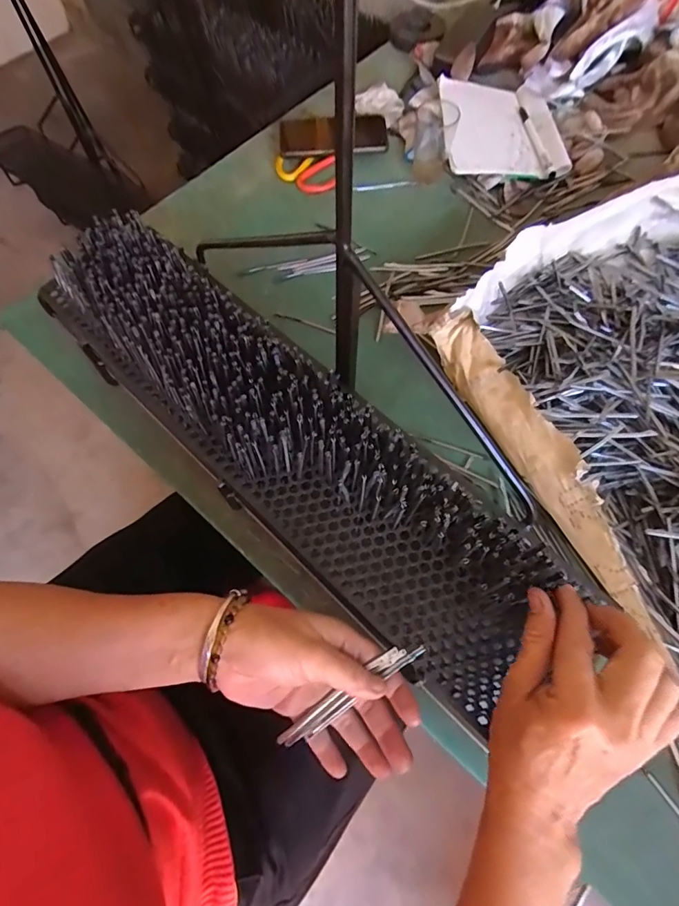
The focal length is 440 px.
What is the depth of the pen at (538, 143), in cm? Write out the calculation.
Edges: (520, 106), (552, 178)
Real size across the view ~ 11.8 cm
Apparent size = sqrt((552 - 520)**2 + (178 - 106)**2) = 79 px
Depth = focal length * real size / apparent size = 440 * 11.8 / 79 = 65.7 cm
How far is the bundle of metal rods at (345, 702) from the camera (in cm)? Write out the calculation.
Edges: (285, 747), (420, 645)
Real size across the view ~ 11.7 cm
Apparent size = sqrt((420 - 285)**2 + (747 - 645)**2) = 169 px
Depth = focal length * real size / apparent size = 440 * 11.7 / 169 = 30.5 cm
